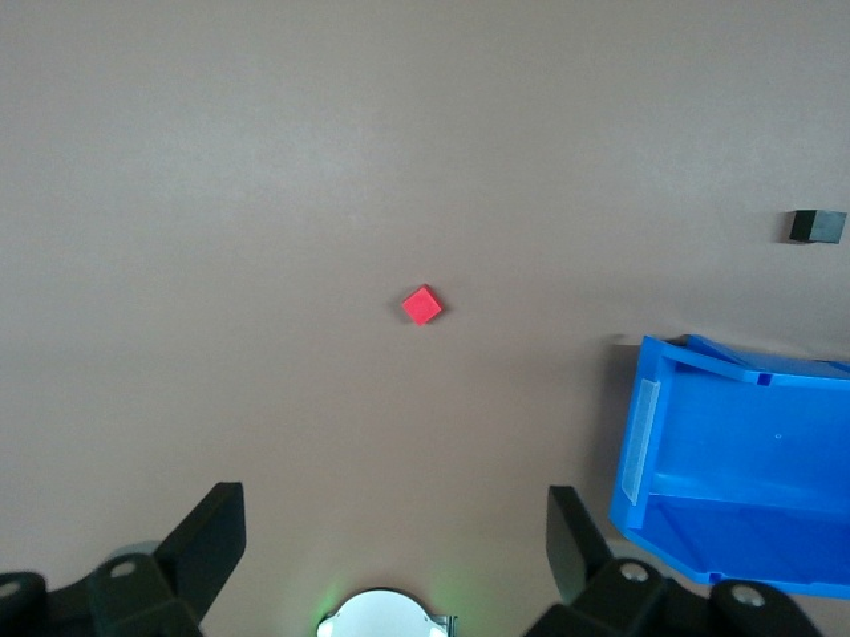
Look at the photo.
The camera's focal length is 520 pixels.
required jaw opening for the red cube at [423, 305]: 4 centimeters
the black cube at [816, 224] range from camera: 57 centimeters
